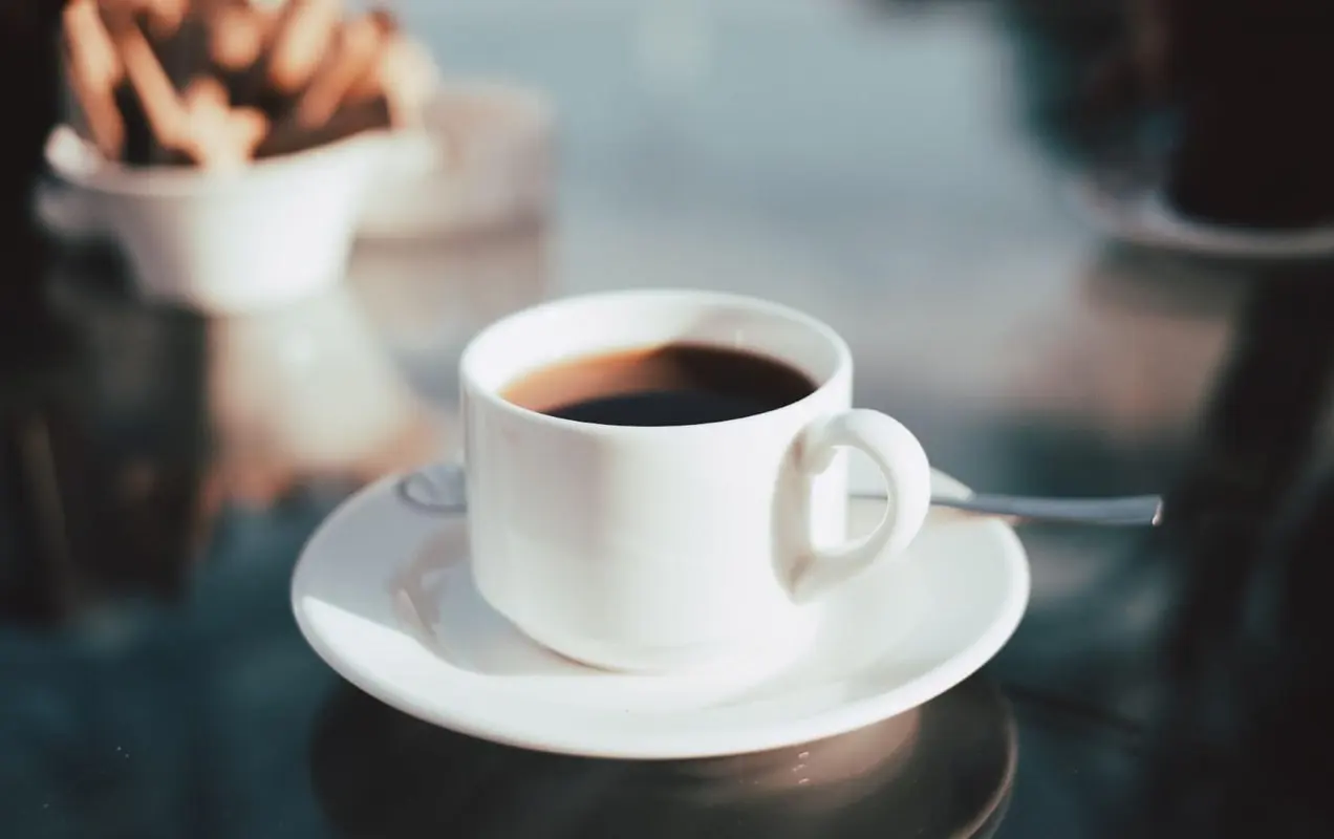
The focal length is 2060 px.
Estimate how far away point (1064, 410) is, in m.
0.532
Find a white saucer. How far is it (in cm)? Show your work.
Pixel: (569, 707)
Edge pixels: (303, 632), (1002, 643)
Apparent span = sqrt((1002 - 303)**2 + (643 - 632)**2) = 699 px
True span ~ 13.3 cm
Depth = focal length * true span / apparent span = 2060 * 13.3 / 699 = 39.2 cm
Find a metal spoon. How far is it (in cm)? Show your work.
Pixel: (1006, 506)
Edge pixels: (403, 490), (1161, 511)
Apparent span = sqrt((1161 - 403)**2 + (511 - 490)**2) = 758 px
True span ~ 15.6 cm
Depth = focal length * true span / apparent span = 2060 * 15.6 / 758 = 42.4 cm
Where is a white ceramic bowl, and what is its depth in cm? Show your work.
Pixel: (223, 220)
Edge pixels: (39, 210), (357, 226)
Apparent span = sqrt((357 - 39)**2 + (226 - 210)**2) = 318 px
True span ~ 8.8 cm
Depth = focal length * true span / apparent span = 2060 * 8.8 / 318 = 57.0 cm
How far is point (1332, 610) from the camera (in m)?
0.430
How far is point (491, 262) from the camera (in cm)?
63.8
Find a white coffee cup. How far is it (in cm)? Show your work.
Pixel: (672, 487)
Edge pixels: (469, 483), (928, 495)
Apparent span = sqrt((928 - 469)**2 + (495 - 483)**2) = 459 px
True span ~ 8.6 cm
Depth = focal length * true span / apparent span = 2060 * 8.6 / 459 = 38.6 cm
